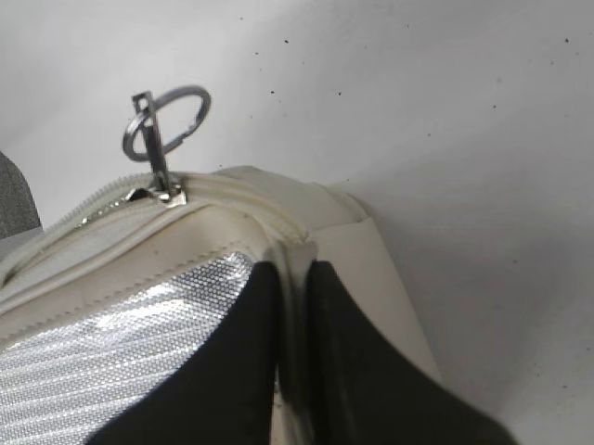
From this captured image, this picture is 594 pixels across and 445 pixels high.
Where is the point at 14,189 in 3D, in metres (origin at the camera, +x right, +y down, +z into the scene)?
(-0.199, -0.011, 0.322)

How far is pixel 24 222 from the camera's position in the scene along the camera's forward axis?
32.0cm

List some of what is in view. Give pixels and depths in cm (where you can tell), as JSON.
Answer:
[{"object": "lid", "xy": [295, 279], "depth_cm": 10.9}, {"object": "zipper track", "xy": [94, 198]}]

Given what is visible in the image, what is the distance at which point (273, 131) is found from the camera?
0.251m

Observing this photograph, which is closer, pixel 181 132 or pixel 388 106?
pixel 388 106

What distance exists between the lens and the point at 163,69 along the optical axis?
277 millimetres

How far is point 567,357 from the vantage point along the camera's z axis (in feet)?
0.657

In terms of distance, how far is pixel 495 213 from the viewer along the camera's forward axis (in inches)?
8.28

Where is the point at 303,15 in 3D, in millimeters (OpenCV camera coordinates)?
(2, -101, 243)

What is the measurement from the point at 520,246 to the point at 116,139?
240 millimetres

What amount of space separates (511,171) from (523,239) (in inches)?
1.24

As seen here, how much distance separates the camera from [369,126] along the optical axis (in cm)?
23.0

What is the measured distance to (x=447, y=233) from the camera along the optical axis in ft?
0.716

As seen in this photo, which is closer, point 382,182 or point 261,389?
point 261,389

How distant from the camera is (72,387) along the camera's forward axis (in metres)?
0.156

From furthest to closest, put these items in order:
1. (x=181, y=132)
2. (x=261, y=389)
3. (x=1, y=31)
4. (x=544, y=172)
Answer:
1. (x=1, y=31)
2. (x=181, y=132)
3. (x=544, y=172)
4. (x=261, y=389)

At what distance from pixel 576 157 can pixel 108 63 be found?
0.268m
